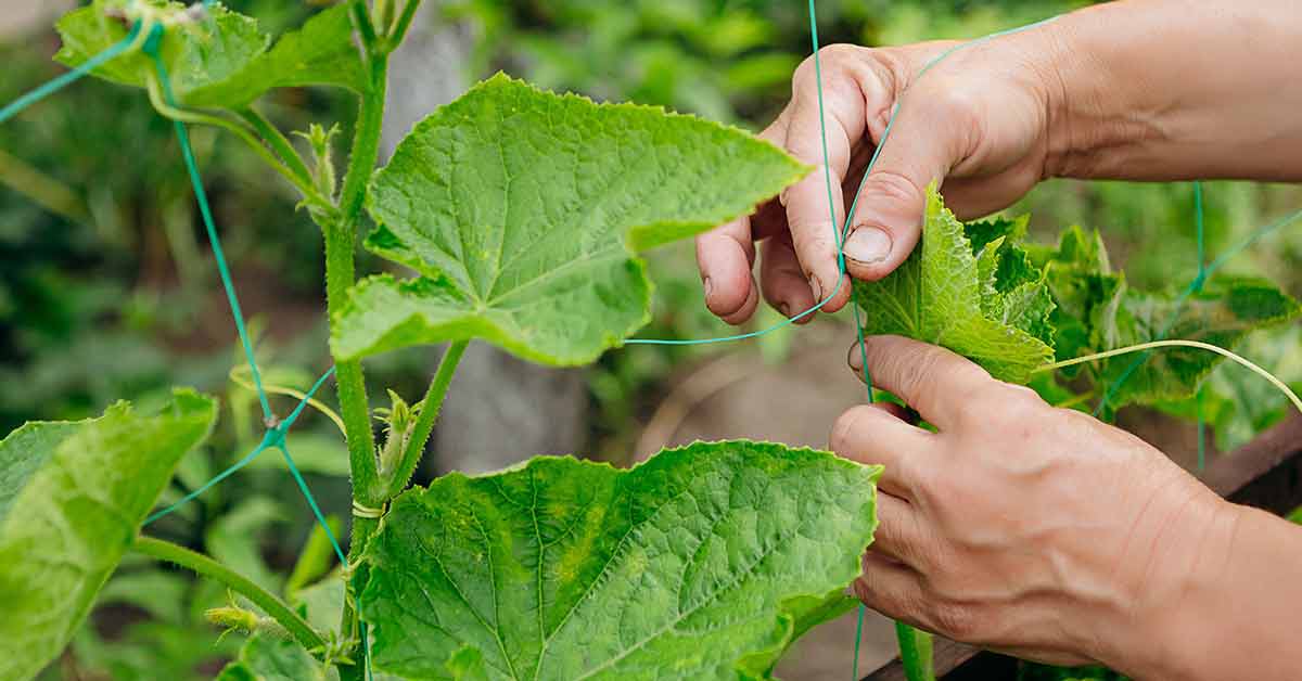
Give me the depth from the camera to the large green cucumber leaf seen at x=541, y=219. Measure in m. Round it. It's roughly 0.54 metres from the lens.
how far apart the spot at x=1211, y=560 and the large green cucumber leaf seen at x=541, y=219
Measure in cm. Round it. Straight line: 24 centimetres.
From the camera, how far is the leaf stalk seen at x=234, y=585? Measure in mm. About 524 millimetres.
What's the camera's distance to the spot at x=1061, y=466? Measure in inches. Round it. Roughly 24 inches from the viewpoint.
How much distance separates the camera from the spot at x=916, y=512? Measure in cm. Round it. Maybe 64 centimetres.
